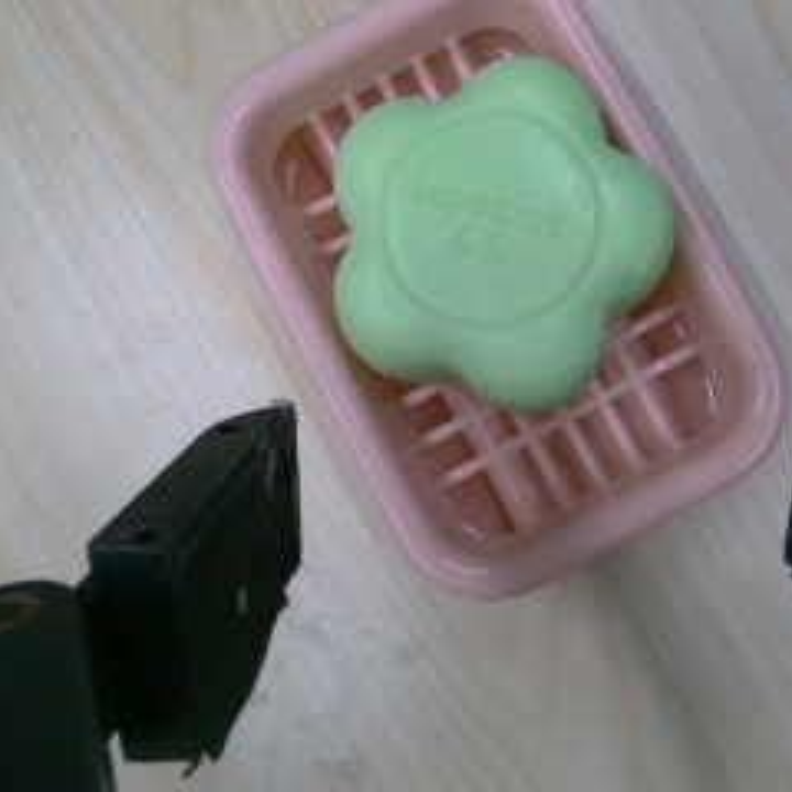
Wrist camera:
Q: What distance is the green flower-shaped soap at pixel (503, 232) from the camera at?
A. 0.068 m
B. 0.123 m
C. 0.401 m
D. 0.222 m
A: B
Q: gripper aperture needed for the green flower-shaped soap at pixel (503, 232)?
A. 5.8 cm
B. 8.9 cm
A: A
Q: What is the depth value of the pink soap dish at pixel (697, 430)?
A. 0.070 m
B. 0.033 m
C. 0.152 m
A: C
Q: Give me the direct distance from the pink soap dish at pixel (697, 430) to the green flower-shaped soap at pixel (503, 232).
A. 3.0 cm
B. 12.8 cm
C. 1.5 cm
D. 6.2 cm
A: D
